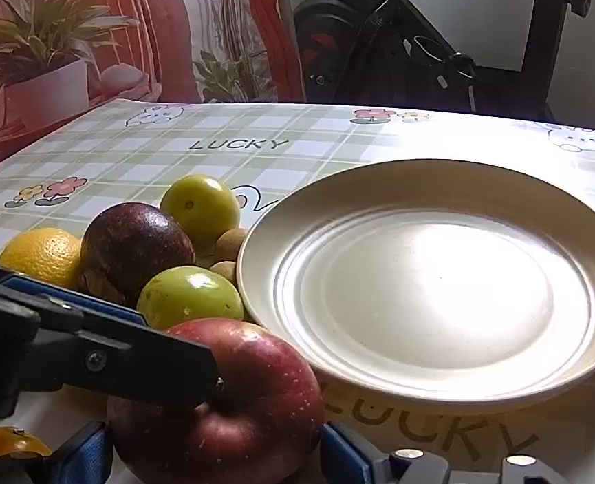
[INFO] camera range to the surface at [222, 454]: 11.7 centimeters
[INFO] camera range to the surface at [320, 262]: 27.6 centimeters
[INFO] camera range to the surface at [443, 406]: 16.2 centimeters
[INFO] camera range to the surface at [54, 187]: 44.0 centimeters
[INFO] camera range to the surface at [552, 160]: 37.5 centimeters
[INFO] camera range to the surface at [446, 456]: 17.2 centimeters
